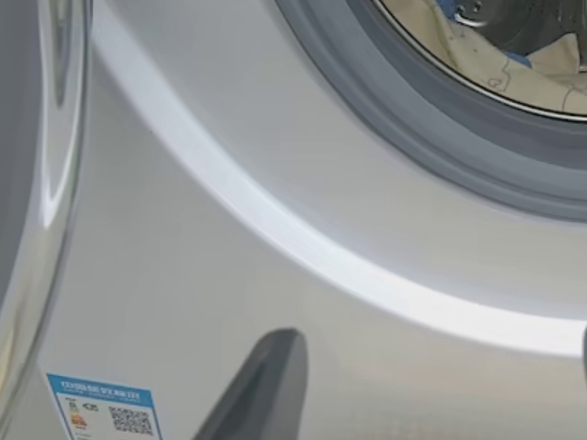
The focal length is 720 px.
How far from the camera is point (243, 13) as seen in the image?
1.022ft

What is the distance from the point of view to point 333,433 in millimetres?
402

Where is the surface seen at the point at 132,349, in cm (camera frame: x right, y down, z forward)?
(-8.9, 7.3, 43.0)

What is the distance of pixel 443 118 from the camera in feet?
1.051

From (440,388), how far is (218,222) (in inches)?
5.77

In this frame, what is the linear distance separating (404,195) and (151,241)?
4.97 inches

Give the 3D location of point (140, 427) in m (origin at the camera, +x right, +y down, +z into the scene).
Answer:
(-0.095, 0.133, 0.482)

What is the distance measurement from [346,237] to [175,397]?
0.162 m

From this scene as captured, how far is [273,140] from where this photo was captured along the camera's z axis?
0.346 metres

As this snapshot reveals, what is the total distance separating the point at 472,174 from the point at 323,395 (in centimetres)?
14.9

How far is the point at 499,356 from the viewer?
357 millimetres

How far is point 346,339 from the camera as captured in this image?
1.220ft

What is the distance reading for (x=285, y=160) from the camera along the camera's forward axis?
1.148 ft

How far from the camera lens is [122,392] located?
1.511 ft

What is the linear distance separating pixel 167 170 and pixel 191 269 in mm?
59

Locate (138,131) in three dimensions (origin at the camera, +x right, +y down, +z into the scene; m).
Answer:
(-0.067, -0.039, 0.333)

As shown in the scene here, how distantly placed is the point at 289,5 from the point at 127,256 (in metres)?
0.156

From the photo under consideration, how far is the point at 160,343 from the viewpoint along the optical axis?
419 millimetres
